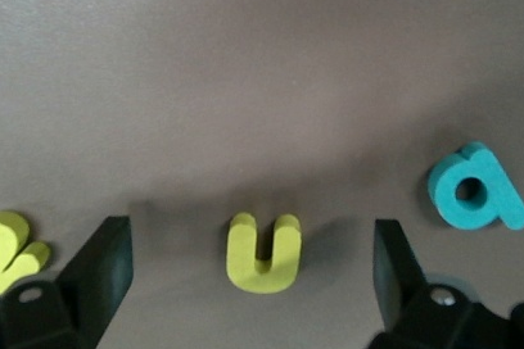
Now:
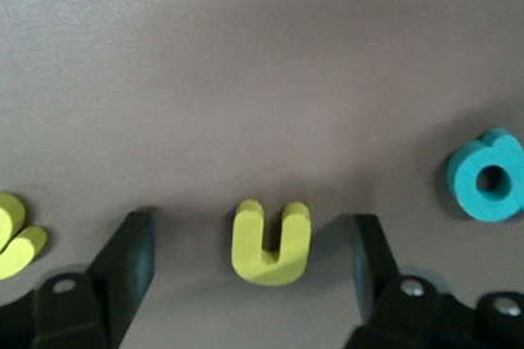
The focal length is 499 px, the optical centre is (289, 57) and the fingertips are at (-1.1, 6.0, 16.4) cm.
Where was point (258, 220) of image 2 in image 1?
[251, 231]
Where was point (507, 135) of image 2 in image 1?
[484, 149]
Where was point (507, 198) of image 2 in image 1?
[484, 207]
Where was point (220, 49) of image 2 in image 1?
[214, 43]
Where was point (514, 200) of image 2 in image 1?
[490, 209]
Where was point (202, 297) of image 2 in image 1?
[196, 304]
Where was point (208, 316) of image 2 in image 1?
[204, 322]
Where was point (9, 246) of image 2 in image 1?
[15, 262]
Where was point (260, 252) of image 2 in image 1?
[253, 261]
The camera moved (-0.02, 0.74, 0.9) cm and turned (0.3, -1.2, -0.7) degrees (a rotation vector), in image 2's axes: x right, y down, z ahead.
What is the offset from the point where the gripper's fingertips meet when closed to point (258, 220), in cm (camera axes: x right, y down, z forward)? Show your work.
In image 1: (251, 231)
Lens distortion: small, but the parallax is too slight for a reliable depth
Estimated depth ≈ 14.7 cm
Right of the camera = (x - centre x) × depth / focal length = (258 - 289) × 14.7 / 499 = -0.9 cm
Down from the camera = (y - centre y) × depth / focal length = (220 - 57) × 14.7 / 499 = 4.8 cm
From the fingertips = (right, down, depth) - fingertips = (-0.9, 4.8, 14.7) - (-1.1, 6.0, 16.4) = (0.2, -1.2, -1.7) cm
Would closing now pinch that exact spot? maybe
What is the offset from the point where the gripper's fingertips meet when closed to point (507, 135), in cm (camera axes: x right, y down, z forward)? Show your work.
In image 1: (484, 149)
Lens distortion: small
With the camera's turn undone = (484, 149) rotated by (-0.3, 1.2, 0.7) degrees = (495, 155)
Shift in y = 155 - 135 = 20 px
Pixels from centre = 155 - 57 = 98 px
Depth = (focal length × move down - pixels from centre × move ahead) / shift = (499 × 0.74 - 98 × 0.9) / 20 = (369.26 - 88.2) / 20 = 281.06 / 20 = 14.1 cm
Right of the camera = (x - centre x) × depth / focal length = (507 - 289) × 14.1 / 499 = 6.2 cm
Down from the camera = (y - centre y) × depth / focal length = (135 - 57) × 14.1 / 499 = 2.2 cm
From the fingertips = (right, down, depth) - fingertips = (6.2, 2.2, 14.1) - (-1.1, 6.0, 16.4) = (7.3, -3.8, -2.3) cm
Would closing now pinch that exact spot? no
